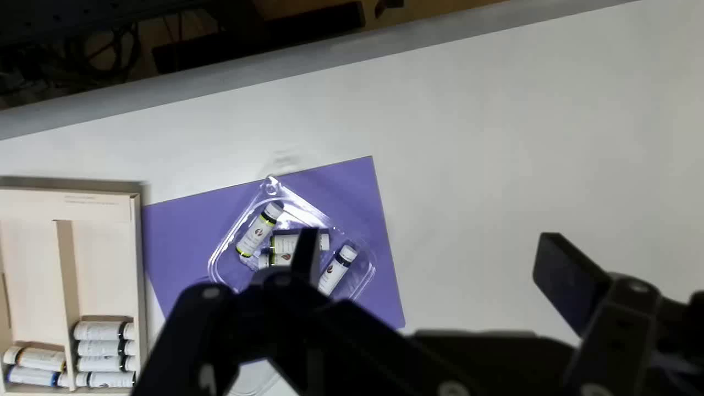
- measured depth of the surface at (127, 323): 54.7 cm
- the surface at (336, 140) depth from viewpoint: 52.9 cm
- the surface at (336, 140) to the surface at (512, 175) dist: 25.0 cm
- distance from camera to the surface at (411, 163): 54.6 cm
